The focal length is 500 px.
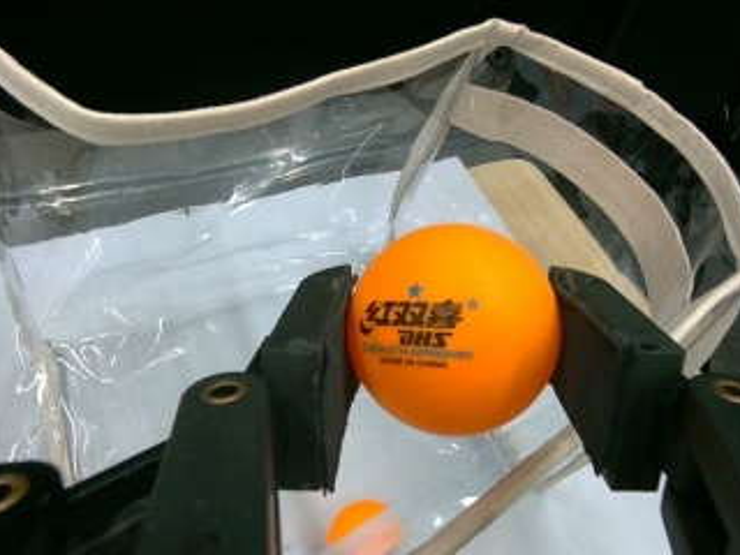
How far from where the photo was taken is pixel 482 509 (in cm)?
9.7

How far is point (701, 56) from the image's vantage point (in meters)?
1.139

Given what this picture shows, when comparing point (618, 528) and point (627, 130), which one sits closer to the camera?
point (627, 130)

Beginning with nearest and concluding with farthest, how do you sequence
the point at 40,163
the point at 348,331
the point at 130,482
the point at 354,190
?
the point at 130,482
the point at 348,331
the point at 40,163
the point at 354,190

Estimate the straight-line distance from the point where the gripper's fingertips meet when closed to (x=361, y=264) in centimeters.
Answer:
27.8

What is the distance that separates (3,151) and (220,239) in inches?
7.85

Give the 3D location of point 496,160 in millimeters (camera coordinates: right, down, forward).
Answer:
(123, -113, 480)

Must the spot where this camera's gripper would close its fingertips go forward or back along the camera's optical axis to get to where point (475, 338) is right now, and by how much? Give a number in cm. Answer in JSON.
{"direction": "back", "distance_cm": 3.1}

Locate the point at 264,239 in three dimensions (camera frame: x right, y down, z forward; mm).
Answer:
(-79, -29, 390)

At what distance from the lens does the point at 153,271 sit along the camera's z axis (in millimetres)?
359

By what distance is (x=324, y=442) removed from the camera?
7.4cm

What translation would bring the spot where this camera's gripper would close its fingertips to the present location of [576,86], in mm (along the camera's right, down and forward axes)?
(77, -93, 110)

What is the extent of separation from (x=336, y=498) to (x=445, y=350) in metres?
0.241

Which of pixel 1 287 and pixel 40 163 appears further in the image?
pixel 1 287

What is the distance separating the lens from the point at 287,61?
109.7 centimetres

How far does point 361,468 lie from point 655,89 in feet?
4.399

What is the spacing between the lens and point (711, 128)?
138.4 cm

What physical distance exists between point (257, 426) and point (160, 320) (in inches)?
11.98

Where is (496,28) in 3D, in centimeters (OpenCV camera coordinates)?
(5.3, -10.4, 20.6)

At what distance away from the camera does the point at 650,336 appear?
0.232ft

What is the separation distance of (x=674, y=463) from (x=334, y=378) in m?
0.051

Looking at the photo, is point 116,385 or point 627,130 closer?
point 627,130

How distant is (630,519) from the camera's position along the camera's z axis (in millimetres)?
302

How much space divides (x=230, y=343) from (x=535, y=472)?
270 mm

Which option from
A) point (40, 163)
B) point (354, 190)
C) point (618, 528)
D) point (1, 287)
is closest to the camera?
point (40, 163)

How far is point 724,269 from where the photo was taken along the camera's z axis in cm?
16.7

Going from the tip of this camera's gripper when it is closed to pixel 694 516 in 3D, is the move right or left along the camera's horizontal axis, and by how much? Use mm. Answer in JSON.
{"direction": "right", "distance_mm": 25}
